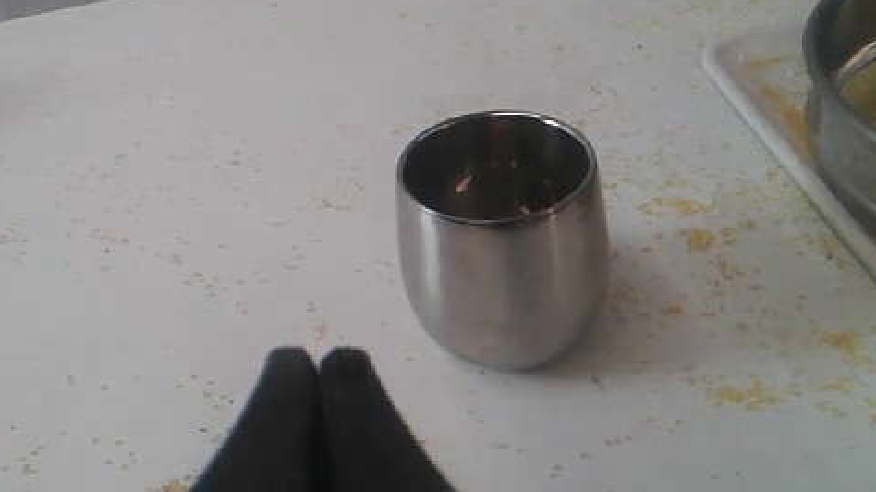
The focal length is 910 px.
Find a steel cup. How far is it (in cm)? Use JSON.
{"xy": [501, 237], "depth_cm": 28.2}
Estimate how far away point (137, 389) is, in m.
0.347
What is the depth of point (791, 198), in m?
0.376
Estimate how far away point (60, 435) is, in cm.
33.5
